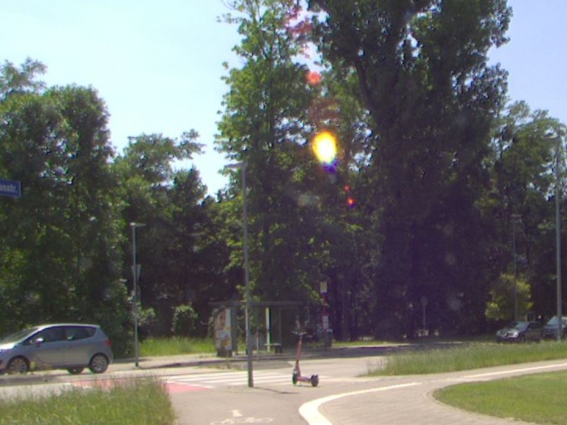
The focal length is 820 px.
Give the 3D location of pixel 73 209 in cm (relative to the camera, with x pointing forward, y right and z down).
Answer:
(4041, -971, -3)

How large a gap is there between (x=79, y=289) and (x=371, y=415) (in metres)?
30.9

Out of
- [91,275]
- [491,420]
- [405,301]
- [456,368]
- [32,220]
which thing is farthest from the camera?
[405,301]

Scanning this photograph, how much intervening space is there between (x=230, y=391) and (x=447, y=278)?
49785 mm

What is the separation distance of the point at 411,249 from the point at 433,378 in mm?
41107

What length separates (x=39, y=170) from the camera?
39.6 meters

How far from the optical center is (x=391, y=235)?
5264 centimetres

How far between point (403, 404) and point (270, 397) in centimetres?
378

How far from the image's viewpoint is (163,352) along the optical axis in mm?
38873

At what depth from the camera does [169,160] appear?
5956cm

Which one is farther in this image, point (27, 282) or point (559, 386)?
point (27, 282)

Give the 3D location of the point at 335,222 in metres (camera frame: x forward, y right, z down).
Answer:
(48.93, 3.12, 0.58)

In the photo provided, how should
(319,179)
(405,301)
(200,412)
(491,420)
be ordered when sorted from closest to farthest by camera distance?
(491,420)
(200,412)
(319,179)
(405,301)

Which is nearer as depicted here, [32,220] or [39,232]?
[32,220]

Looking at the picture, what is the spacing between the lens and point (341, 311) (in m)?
68.9

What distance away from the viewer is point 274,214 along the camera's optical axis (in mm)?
48719

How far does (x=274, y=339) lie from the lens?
1837 inches

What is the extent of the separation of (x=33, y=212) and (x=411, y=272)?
29.4 m

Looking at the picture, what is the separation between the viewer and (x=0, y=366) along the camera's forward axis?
2543 cm

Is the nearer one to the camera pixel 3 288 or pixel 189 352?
pixel 189 352

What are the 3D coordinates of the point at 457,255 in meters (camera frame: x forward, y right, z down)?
(66.58, 14.34, 3.27)

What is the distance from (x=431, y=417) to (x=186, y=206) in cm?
5070

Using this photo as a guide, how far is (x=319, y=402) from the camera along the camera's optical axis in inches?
551
